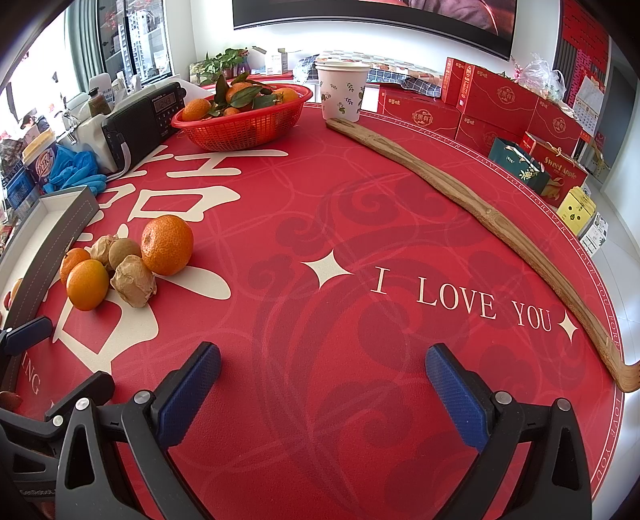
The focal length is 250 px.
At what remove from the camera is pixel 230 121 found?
0.639 ft

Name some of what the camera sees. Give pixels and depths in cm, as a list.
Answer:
- paper cup (343, 93): 26.1 cm
- long wooden stick (477, 212): 17.3 cm

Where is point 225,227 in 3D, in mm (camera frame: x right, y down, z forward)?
(-68, -24, 168)

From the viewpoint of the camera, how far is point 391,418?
0.300ft

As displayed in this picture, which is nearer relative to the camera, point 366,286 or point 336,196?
point 366,286

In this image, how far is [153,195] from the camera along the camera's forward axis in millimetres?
203

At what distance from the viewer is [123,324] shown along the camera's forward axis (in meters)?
0.117

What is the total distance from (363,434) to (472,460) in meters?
0.060

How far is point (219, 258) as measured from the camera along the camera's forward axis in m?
0.149

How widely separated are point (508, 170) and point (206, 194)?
46.44 inches

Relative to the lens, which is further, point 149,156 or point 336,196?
point 149,156

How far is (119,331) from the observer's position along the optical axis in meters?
0.114

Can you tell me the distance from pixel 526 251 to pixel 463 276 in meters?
0.072

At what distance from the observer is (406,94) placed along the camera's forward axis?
104.4cm

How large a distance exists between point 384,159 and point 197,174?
0.189 meters

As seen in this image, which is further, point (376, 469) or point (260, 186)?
point (260, 186)

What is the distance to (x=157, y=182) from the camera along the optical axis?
218 millimetres

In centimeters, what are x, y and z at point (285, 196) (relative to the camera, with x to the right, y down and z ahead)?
(-2.7, -4.9, 18.8)
